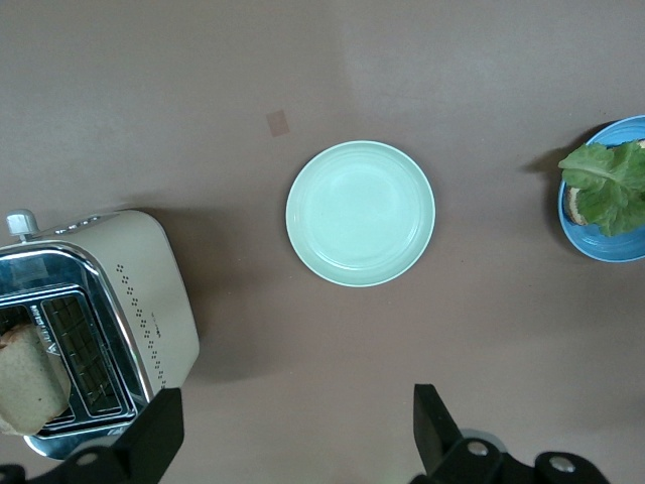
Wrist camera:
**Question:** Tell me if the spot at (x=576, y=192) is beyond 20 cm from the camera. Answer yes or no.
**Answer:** Yes.

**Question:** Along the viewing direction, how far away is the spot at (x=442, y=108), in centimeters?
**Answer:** 50.7 cm, roughly.

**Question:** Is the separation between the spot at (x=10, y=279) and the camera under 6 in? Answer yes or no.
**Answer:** No.

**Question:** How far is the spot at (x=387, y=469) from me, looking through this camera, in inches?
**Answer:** Approximately 26.5 in.

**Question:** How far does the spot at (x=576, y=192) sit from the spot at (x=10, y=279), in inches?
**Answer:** I get 26.0 in.

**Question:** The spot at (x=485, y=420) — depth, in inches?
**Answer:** I'd estimate 25.5 in.

